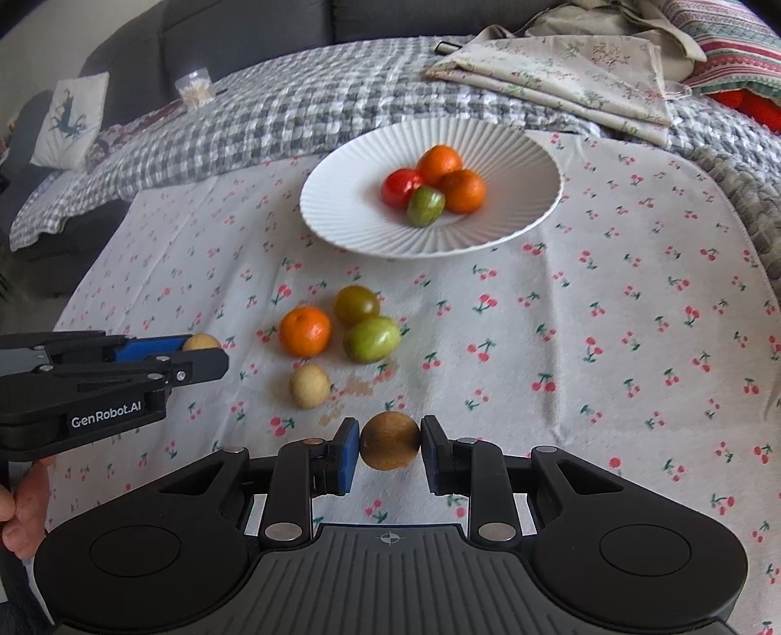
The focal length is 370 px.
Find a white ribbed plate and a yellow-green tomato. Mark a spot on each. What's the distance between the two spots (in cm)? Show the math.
White ribbed plate: at (342, 208), depth: about 28.9 cm
Yellow-green tomato: at (356, 303), depth: about 23.4 cm
Offset across the image: about 8.8 cm
Depth offset = 28.9 - 23.4 = 5.5 cm
Distance = sqrt(offset across the image^2 + depth offset^2) = sqrt(8.8^2 + 5.5^2) = 10.4 cm
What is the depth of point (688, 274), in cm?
20.5
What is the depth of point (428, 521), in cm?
16.8
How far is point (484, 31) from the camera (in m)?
0.503
